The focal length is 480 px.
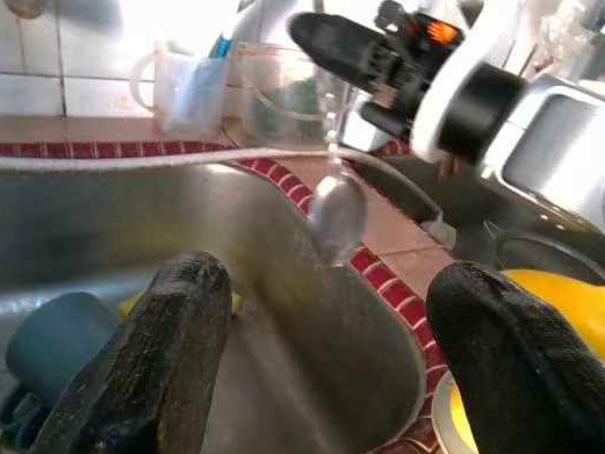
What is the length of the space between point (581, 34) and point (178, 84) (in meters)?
0.41

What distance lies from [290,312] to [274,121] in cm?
17.7

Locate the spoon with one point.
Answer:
[336,215]

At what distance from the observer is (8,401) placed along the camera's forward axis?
1.109ft

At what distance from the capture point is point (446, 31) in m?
0.20

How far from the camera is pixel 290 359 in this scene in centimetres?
41.7

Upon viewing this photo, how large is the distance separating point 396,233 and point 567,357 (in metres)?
0.32

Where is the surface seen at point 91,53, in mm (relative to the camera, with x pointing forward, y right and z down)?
(429, -194, -159)

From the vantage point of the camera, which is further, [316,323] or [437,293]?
[316,323]

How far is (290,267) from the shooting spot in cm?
41.4

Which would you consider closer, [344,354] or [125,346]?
[125,346]

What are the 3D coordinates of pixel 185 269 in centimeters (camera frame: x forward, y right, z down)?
(9.2, -2.3, 0.9)

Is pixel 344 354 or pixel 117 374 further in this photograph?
pixel 344 354

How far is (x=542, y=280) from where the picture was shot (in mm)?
235

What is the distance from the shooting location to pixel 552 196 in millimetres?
168

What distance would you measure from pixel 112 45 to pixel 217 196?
0.17m

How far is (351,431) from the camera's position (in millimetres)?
352

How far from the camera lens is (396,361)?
30.2cm
